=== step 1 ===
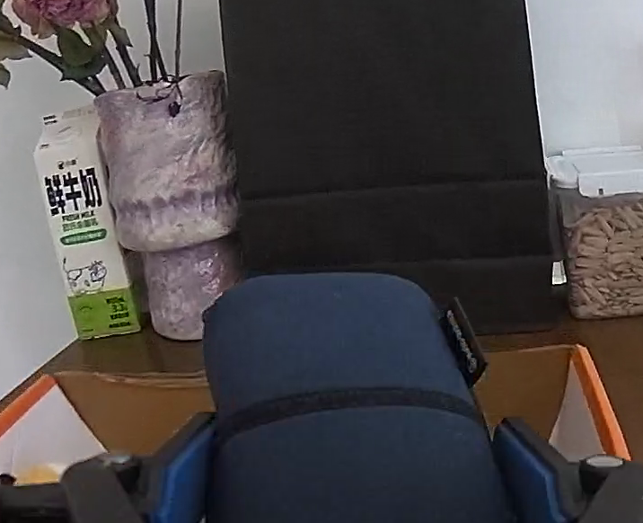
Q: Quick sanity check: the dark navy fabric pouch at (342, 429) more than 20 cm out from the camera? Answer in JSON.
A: {"estimate": false}
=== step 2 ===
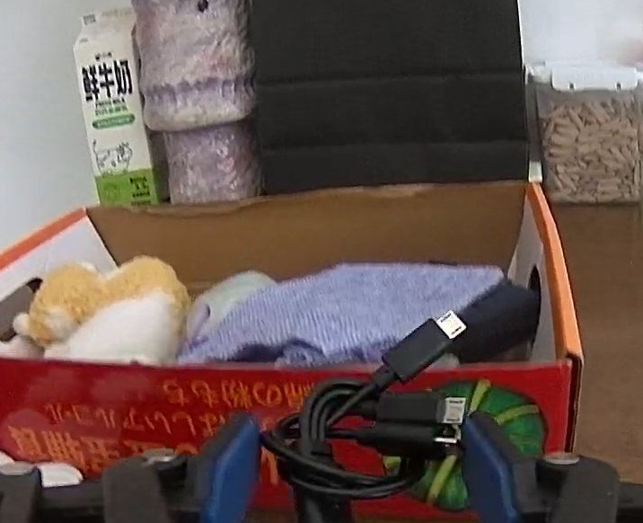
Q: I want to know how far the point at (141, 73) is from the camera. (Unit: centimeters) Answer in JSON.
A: {"estimate_cm": 66.6}
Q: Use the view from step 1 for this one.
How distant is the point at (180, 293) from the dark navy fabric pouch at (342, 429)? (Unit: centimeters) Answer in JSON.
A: {"estimate_cm": 51.6}
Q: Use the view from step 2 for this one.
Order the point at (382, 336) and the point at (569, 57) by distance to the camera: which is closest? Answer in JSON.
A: {"estimate": "point at (382, 336)"}
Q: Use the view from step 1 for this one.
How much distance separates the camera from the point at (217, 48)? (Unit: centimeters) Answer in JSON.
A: {"estimate_cm": 63.4}
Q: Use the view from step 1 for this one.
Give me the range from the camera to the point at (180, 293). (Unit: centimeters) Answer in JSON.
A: {"estimate_cm": 61.7}
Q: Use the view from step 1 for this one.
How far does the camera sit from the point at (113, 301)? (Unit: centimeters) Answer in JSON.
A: {"estimate_cm": 65.9}
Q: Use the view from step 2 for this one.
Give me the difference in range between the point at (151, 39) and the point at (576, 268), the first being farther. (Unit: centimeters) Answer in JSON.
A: {"estimate_cm": 18.7}
